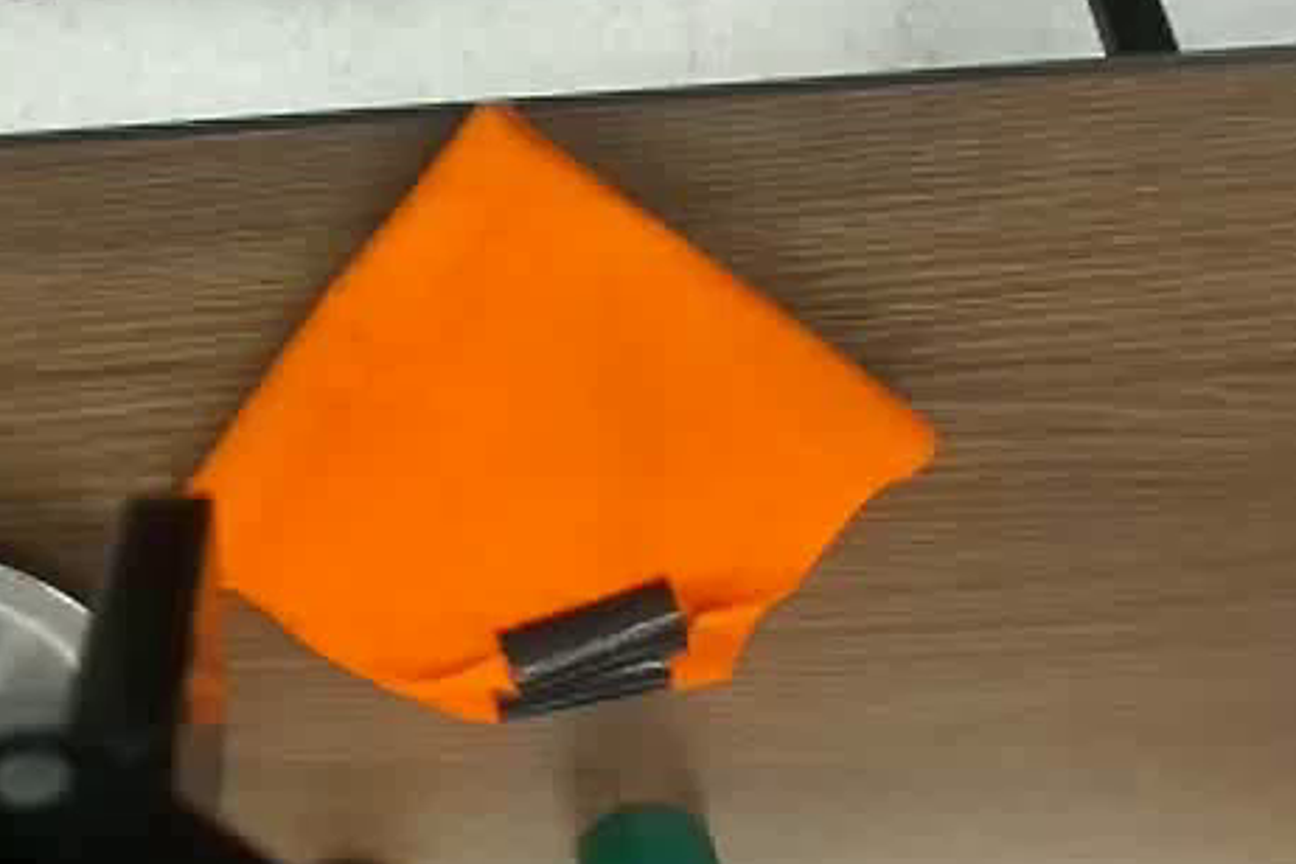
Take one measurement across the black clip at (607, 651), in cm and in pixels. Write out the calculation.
Physical size: about 5.0 cm
Endpoints: (514, 682), (687, 625)
Size in pixels = sqrt((687 - 514)^2 + (682 - 625)^2) = 182 px
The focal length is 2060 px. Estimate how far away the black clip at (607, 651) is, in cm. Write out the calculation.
Distance from the camera = focal length * physical size / size in pixels = 2060 * 5.0 / 182 = 56.6 cm
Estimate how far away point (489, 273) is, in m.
0.54
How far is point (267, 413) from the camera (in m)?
0.55
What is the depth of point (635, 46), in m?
1.19
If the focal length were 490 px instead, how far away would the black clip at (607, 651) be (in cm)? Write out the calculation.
Distance from the camera = focal length * physical size / size in pixels = 490 * 5.0 / 182 = 13.5 cm
